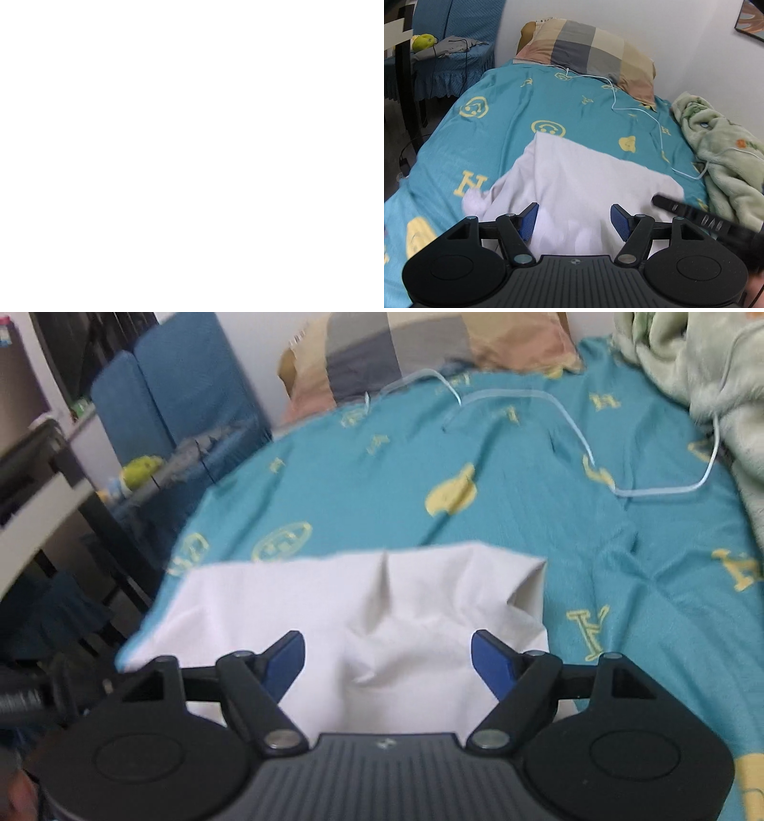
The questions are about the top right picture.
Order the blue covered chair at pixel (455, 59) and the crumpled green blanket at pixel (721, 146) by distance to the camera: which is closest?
the crumpled green blanket
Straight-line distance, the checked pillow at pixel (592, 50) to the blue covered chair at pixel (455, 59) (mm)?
642 millimetres
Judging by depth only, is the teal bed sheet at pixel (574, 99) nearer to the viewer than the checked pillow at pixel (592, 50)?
yes
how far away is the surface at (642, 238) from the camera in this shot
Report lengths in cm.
7 centimetres
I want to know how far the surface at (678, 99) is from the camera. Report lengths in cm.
78 centimetres
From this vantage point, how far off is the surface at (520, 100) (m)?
0.41 metres
